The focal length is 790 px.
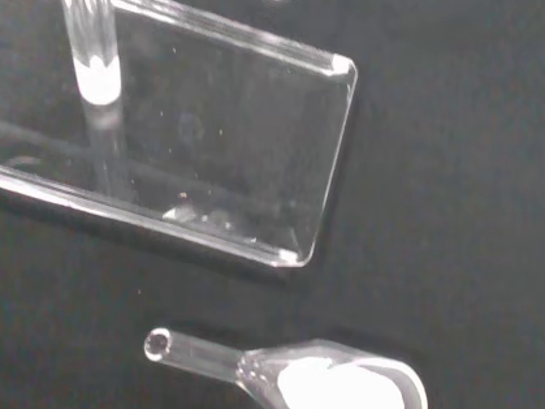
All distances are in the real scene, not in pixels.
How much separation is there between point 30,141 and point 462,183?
18.0cm

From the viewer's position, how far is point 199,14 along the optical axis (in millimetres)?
351

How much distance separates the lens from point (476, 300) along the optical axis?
32.8cm

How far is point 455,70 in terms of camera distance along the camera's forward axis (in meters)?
0.362

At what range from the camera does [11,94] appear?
325 millimetres

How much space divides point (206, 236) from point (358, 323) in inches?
2.77

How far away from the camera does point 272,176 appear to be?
0.331 m

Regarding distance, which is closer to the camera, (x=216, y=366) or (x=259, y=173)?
(x=216, y=366)

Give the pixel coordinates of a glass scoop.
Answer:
(325, 396)

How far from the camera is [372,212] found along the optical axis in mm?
334

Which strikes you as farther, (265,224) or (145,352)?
(265,224)

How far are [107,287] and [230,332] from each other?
0.050m

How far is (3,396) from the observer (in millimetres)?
290

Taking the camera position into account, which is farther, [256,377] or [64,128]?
[64,128]

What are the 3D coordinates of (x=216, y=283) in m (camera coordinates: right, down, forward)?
(-0.022, 0.031, 0.314)

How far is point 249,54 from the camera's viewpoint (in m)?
0.348

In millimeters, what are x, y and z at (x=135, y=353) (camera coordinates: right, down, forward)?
(-51, 56, 301)

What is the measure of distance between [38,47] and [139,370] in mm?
138
